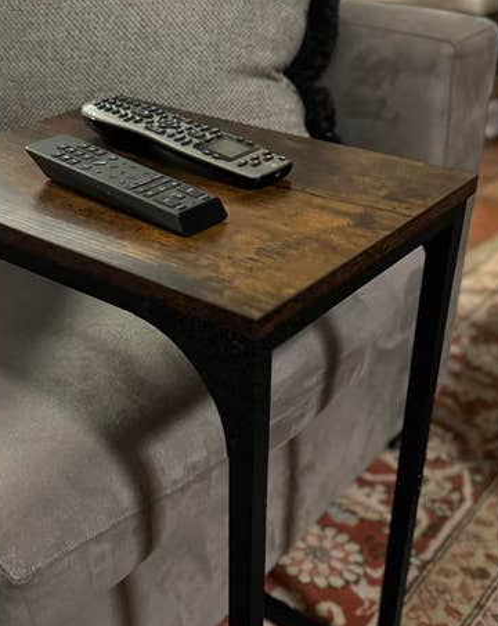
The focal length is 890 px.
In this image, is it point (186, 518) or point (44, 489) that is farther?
point (186, 518)

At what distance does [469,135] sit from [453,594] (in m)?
0.58

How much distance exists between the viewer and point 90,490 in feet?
2.26

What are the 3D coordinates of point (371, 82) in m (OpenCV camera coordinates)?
(0.15, -0.28, 1.13)

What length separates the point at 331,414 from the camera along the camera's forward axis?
106 centimetres

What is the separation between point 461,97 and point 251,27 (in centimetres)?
28

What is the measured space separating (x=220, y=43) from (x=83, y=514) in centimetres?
57

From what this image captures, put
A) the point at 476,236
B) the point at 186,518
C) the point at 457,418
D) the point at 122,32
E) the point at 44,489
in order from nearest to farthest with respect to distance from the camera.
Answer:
the point at 44,489
the point at 186,518
the point at 122,32
the point at 457,418
the point at 476,236

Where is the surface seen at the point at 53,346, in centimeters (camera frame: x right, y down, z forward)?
(-18, 3, 81)

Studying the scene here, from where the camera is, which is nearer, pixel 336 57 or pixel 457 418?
pixel 336 57

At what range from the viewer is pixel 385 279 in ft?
3.39

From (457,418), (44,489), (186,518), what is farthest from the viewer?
(457,418)

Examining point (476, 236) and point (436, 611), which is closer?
point (436, 611)

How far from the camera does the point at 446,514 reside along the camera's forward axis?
127 centimetres

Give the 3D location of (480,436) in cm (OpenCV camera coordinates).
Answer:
(37, 20, 143)

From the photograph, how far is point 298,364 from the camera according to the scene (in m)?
0.86

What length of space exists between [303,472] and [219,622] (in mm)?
199

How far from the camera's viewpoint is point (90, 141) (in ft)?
2.71

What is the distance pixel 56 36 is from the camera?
0.99m

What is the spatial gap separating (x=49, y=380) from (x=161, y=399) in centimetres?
10

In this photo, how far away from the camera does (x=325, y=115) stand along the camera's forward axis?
3.61 feet

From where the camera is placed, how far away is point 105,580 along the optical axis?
2.33ft

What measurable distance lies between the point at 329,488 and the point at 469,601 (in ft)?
0.73
